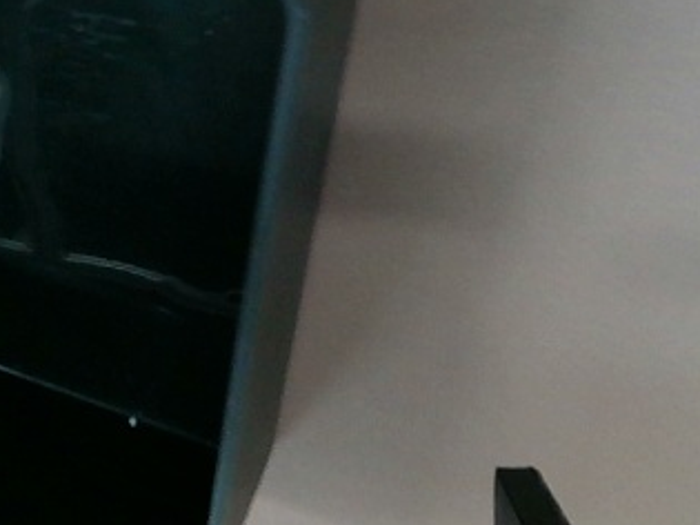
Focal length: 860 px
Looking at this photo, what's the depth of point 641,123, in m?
0.283 metres
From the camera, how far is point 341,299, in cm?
34.1 centimetres
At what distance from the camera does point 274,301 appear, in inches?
10.2 inches
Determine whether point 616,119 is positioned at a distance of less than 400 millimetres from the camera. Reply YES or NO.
YES
